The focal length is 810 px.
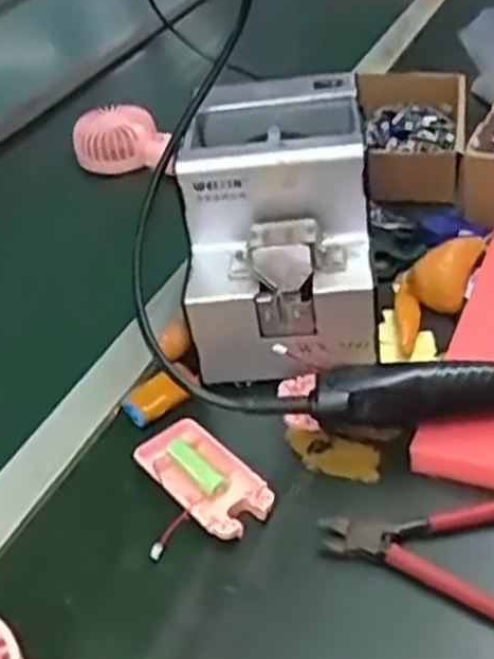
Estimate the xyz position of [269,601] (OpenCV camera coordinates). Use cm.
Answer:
(1.2, 14.9, 44.1)

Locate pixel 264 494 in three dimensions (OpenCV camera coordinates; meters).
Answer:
(0.011, 0.098, 0.477)

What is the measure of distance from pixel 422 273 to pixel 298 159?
131mm

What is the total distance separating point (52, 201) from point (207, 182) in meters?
0.353

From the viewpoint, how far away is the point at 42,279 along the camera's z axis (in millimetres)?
816

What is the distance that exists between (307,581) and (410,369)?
13.6cm

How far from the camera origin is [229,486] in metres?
0.489

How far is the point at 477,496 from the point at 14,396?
1.657ft

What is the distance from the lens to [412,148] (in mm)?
728

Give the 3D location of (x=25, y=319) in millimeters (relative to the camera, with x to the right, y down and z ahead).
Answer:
(-221, -9, 814)

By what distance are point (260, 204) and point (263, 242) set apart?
32 mm

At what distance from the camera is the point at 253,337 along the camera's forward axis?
21.13 inches

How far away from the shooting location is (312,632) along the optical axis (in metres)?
0.428

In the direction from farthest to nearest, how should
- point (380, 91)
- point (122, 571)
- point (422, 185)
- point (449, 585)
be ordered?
point (380, 91)
point (422, 185)
point (122, 571)
point (449, 585)

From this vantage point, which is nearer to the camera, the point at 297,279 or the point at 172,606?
the point at 172,606

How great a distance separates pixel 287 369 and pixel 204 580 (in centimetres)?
15.8

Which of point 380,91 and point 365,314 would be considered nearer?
point 365,314

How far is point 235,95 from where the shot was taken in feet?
1.931

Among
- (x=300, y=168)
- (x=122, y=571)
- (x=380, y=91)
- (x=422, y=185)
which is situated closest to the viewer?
(x=122, y=571)

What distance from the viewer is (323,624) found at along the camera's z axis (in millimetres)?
430

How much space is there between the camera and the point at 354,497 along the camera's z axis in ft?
1.571

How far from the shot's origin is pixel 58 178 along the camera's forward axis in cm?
83.8

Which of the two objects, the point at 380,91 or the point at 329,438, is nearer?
the point at 329,438
